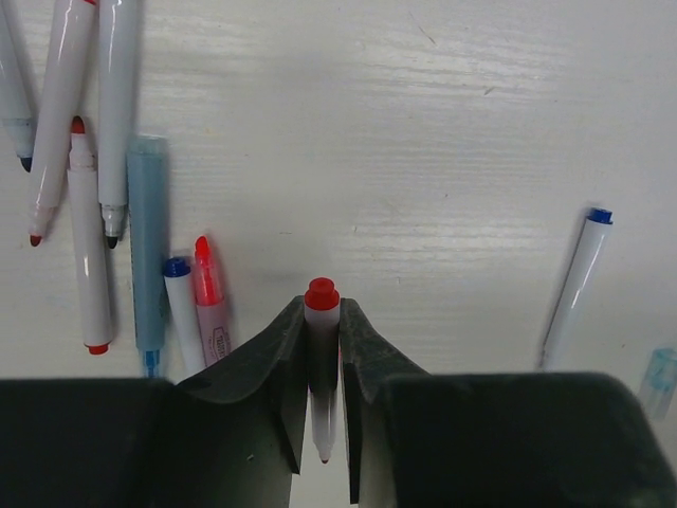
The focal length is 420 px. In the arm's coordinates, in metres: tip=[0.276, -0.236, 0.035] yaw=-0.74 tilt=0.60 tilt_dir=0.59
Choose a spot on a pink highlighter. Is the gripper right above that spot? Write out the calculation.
Pink highlighter: pixel (209, 296)
Going straight down, the gripper lands at: (325, 304)
Offset right in the image ≈ -0.043 m
Offset up in the image ≈ -0.001 m
Image right, in the arm's axes = (cos(yaw), sin(yaw)) = (cos(-0.74), sin(-0.74)) = (0.738, -0.674)
Image up, in the arm's axes = (-sin(yaw), cos(yaw)) = (0.674, 0.738)
Move = offset right × image right + offset up × image up = -0.043 × (0.738, -0.674) + (-0.001) × (0.674, 0.738) = (-0.032, 0.028) m
Target = tip + move = (0.276, -0.236) + (-0.032, 0.028) = (0.244, -0.208) m
Distance to move = √((-0.032)² + 0.028²) = 0.043 m
Lined up (within 0.02 m)? 0.043 ≥ 0.02, so no
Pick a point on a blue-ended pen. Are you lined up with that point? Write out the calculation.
Blue-ended pen: pixel (146, 153)
Going straight down, the gripper lands at: (325, 304)
Offset right in the image ≈ -0.058 m
Offset up in the image ≈ 0.053 m
Image right, in the arm's axes = (cos(yaw), sin(yaw)) = (cos(-0.74), sin(-0.74)) = (0.738, -0.674)
Image up, in the arm's axes = (-sin(yaw), cos(yaw)) = (0.674, 0.738)
Move = offset right × image right + offset up × image up = -0.058 × (0.738, -0.674) + 0.053 × (0.674, 0.738) = (-0.007, 0.078) m
Target = tip + move = (0.276, -0.236) + (-0.007, 0.078) = (0.269, -0.158) m
Distance to move = √((-0.007)² + 0.078²) = 0.078 m
Lined up (within 0.02 m)? 0.078 ≥ 0.02, so no
